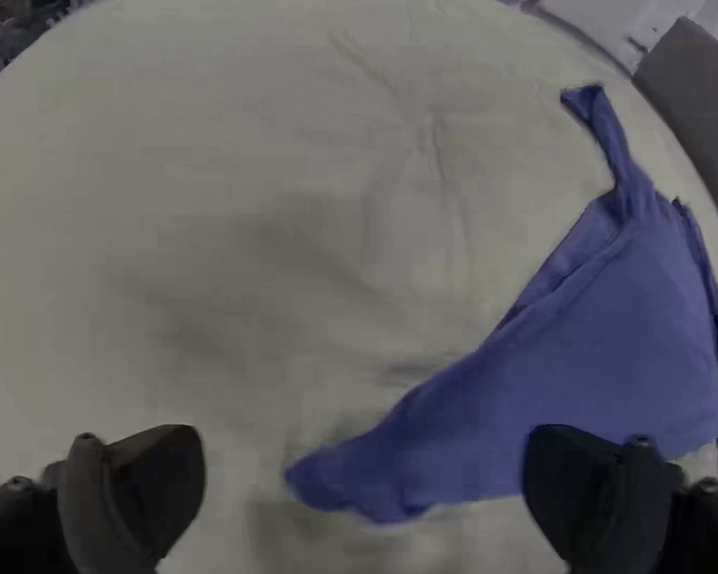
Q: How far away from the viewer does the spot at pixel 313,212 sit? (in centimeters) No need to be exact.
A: 19cm.
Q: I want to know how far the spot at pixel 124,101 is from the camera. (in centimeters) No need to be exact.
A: 19cm.
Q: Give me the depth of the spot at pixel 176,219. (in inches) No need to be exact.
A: 7in.
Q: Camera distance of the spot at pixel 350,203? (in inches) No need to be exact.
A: 8in.
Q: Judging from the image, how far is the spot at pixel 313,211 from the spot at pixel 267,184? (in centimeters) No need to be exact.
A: 4cm.
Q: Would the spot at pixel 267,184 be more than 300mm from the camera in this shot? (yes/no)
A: No.
